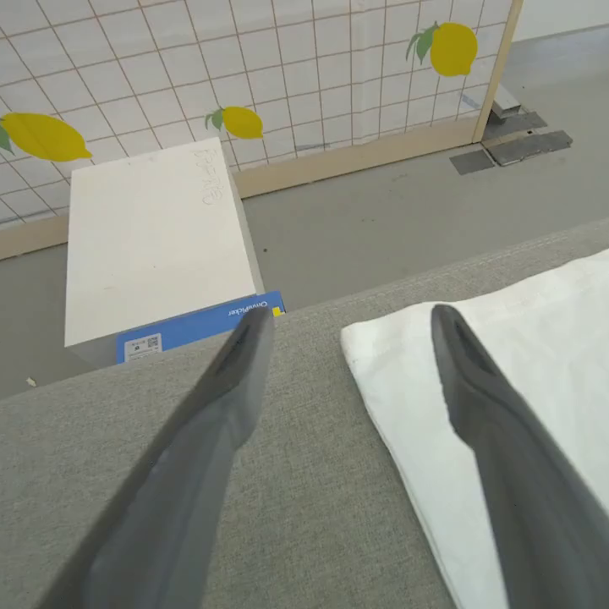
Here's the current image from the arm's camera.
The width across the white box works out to 0.234 metres.
